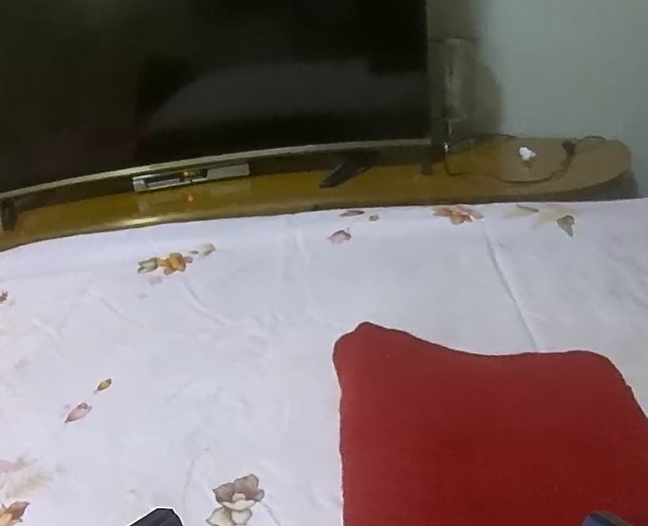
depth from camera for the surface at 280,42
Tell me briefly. Somewhere near 120.2 centimeters.
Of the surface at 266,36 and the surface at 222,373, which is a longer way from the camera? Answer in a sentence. The surface at 266,36 is deeper.
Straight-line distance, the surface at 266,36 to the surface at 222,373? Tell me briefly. About 86.4 centimeters apart.
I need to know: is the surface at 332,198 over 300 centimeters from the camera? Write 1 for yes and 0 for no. 0
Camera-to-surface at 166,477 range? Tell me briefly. 43.3 centimeters or so.
